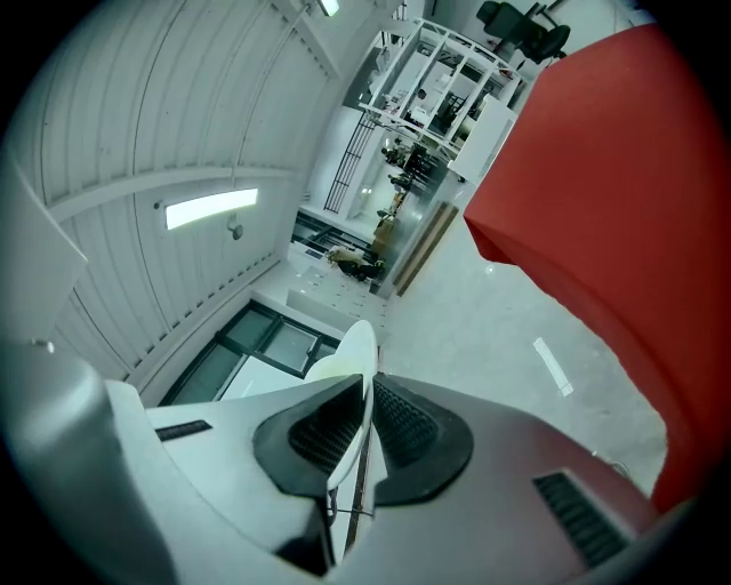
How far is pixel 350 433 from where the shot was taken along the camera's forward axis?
92mm

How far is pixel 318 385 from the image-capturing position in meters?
0.086

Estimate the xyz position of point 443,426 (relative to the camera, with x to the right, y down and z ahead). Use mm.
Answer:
(29, 52, 52)

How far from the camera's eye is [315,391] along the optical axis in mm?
79

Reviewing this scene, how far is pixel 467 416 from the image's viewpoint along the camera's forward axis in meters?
0.056

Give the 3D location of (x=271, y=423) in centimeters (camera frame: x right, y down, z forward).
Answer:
(-3.7, 5.2, 5.2)

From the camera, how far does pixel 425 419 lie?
60 mm

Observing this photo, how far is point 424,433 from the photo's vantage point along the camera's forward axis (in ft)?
0.197

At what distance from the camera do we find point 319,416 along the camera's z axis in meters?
0.067

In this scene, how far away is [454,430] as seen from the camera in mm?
50

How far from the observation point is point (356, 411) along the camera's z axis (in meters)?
0.096
